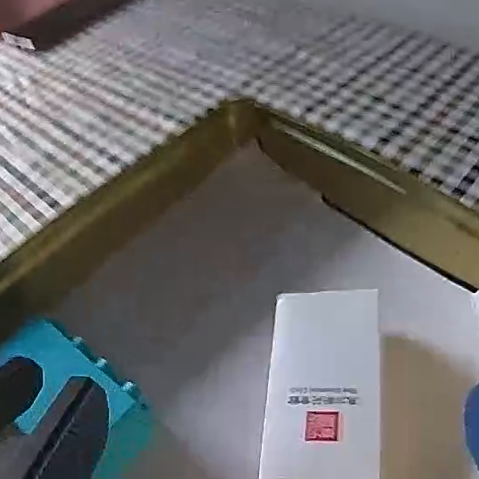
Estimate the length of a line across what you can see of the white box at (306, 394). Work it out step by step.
True size ≈ 4.1 cm
Opposite edges: (266, 395), (380, 394)
Size in pixels = √((380 − 266)² + (395 − 394)²) = 114 px
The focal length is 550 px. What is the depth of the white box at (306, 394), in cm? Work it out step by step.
Depth = focal length × true size / size in pixels = 550 × 4.1 / 114 = 19.8 cm
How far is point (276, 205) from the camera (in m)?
0.279
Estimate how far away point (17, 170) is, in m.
0.336
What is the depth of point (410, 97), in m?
0.355
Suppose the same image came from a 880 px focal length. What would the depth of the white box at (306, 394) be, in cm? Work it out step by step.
Depth = focal length × true size / size in pixels = 880 × 4.1 / 114 = 31.6 cm
